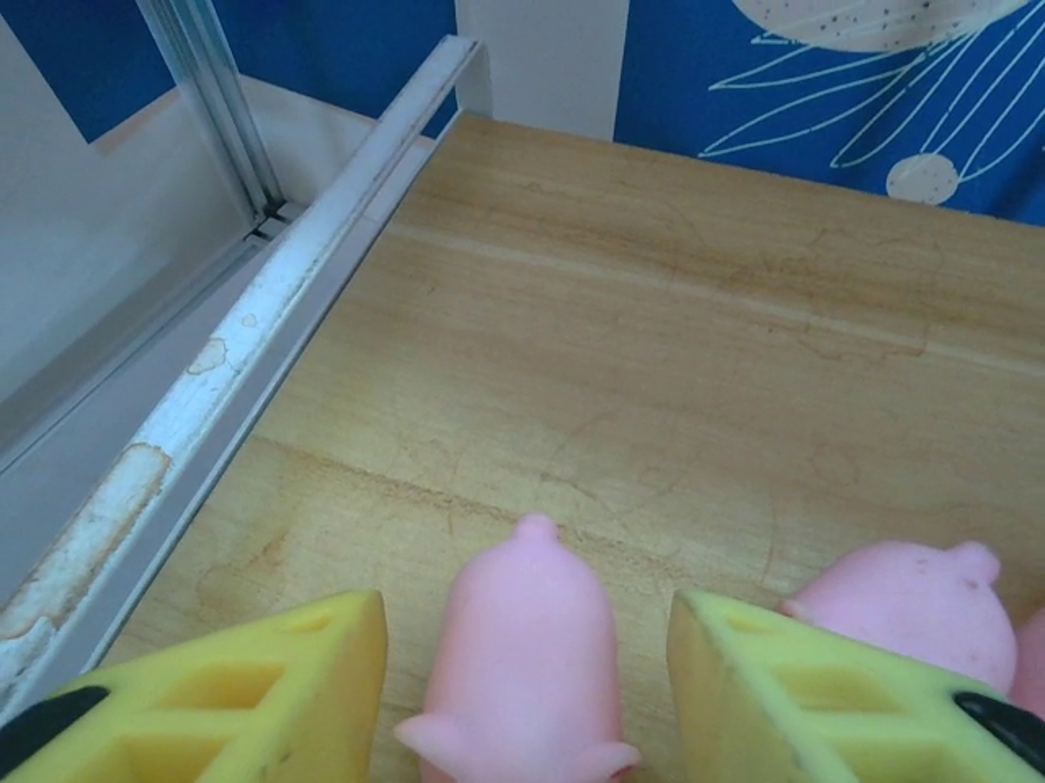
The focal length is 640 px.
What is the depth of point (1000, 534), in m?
0.124
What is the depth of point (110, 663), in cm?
11.2
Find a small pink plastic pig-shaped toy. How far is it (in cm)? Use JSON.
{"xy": [524, 692], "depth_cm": 8.0}
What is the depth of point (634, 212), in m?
0.177
